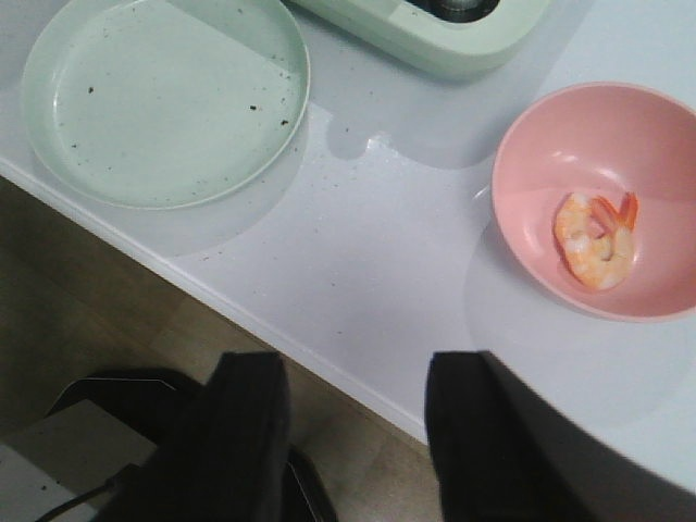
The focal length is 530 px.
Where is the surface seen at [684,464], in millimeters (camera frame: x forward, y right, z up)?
(296, 187, -119)

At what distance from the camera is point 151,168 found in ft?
1.15

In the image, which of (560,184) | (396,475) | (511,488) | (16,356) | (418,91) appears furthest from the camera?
(16,356)

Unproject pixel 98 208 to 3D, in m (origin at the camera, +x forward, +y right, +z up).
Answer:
(0.346, -0.158, 0.026)

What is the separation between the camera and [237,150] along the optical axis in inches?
13.87

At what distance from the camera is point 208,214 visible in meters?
0.34

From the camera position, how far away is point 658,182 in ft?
1.07

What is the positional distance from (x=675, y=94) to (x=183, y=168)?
1.101 feet

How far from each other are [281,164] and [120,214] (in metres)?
0.11

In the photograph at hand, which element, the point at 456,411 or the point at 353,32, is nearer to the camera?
the point at 456,411

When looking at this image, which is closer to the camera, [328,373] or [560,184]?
[328,373]

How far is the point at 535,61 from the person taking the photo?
1.237 feet

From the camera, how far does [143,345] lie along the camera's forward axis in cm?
111.0

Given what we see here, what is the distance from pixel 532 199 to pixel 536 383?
11.0 cm

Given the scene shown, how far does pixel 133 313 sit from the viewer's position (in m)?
1.13

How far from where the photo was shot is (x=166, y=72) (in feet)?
1.22

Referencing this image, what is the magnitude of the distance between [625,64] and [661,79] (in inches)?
1.02

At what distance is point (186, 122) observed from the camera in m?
0.36

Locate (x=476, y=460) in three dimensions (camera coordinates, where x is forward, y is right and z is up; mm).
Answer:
(78, 19, -31)

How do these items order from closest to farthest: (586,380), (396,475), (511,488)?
(511,488)
(586,380)
(396,475)

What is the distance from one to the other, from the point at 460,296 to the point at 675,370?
0.421ft

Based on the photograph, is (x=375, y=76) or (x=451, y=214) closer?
(x=451, y=214)

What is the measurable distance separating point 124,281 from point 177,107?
879 mm
